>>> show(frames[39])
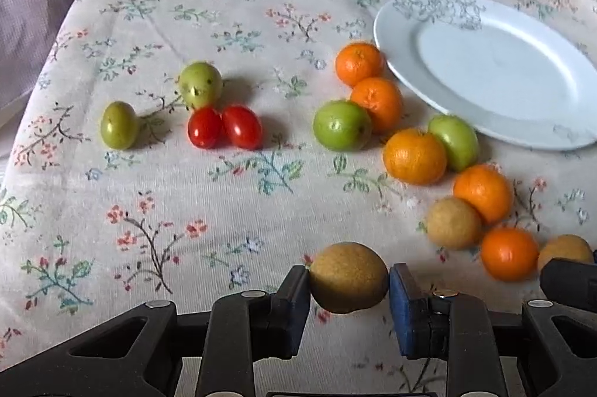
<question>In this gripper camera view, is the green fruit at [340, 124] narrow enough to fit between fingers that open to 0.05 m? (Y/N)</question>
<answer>Y.</answer>
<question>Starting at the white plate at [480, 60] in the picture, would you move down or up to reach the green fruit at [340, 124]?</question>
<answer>down</answer>
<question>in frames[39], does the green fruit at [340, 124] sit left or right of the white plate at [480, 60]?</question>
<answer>left</answer>
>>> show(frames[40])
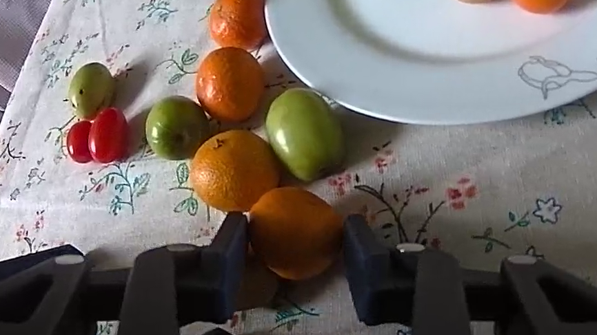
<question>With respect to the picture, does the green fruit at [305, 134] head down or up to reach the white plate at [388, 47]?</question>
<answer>up</answer>
